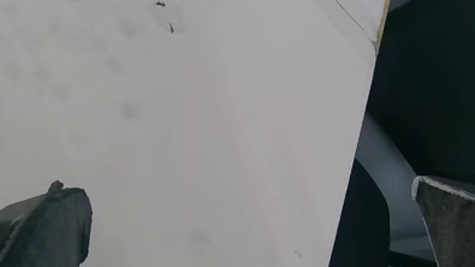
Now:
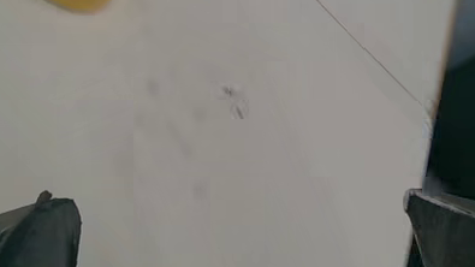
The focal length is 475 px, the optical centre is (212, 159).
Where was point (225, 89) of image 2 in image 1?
[156, 3]
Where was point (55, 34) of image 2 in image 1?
out of view
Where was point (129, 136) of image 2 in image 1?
[46, 46]
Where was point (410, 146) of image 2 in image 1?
[353, 75]
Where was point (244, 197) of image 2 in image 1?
[180, 120]
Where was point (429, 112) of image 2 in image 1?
[374, 43]
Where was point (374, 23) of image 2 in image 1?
out of view
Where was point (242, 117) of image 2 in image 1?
[178, 33]
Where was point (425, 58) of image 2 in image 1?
out of view
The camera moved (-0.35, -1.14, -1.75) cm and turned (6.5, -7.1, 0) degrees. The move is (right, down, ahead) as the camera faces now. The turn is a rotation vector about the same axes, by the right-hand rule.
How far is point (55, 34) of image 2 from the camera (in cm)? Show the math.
Same point in image 1: out of view, so can't triangulate
Depth ≈ 19.6 cm
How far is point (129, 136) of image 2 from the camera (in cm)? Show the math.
Same point in image 1: (46, 46)
Lens distortion: small
Without the rotation = (46, 46) rotated by (-6.5, 7.1, 0) degrees = (112, 105)
Disparity in y = 105 - 136 = -31 px
Pixels from centre = 105 - 159 = -54 px
Depth = (focal length · move down - pixels from centre · move ahead) / disparity = (475 · (-1.14) - (-54) · (-1.75)) / (-31) = (-541.5 - 94.5) / (-31) = -636 / (-31) = 20.5 cm
